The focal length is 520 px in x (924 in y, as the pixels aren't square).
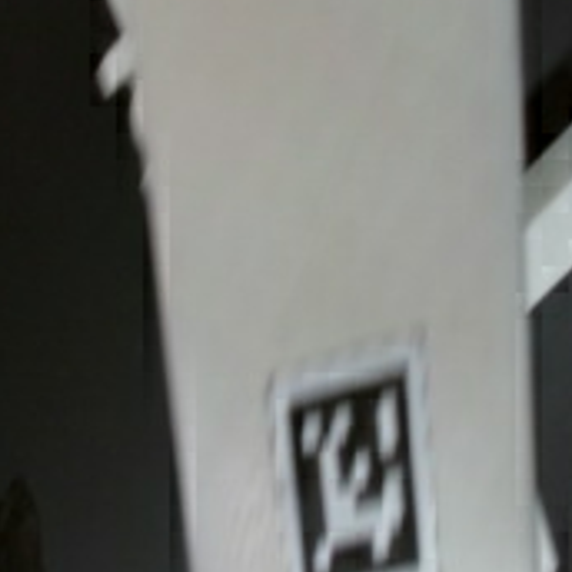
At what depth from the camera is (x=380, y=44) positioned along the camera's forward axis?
8.1cm

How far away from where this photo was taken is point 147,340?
0.894 ft

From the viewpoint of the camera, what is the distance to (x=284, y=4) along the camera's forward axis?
0.08 metres

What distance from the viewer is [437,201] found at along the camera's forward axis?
8.4cm

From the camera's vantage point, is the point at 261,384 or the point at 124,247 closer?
the point at 261,384

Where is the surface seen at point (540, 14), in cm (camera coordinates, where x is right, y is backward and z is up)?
(11.5, -23.9, 6.9)

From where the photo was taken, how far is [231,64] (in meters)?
0.08

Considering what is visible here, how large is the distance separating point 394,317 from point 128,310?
8.15 inches

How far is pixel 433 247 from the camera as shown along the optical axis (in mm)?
86

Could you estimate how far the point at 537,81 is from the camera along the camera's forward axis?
0.802 ft

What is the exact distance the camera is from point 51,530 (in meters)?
0.29

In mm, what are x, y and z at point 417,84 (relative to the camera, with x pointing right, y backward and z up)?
(20, -81, 18)

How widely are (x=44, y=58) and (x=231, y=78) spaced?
0.20m

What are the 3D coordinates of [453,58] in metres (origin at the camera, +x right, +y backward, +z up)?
(0.026, -0.081, 0.020)

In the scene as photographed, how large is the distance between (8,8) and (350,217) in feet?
0.72

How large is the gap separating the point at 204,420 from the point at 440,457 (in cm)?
4.1

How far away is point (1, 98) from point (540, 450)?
11.35 inches

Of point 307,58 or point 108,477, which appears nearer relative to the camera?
point 307,58

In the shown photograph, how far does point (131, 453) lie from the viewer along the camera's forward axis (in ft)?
0.94

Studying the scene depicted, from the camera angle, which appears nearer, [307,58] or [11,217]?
[307,58]
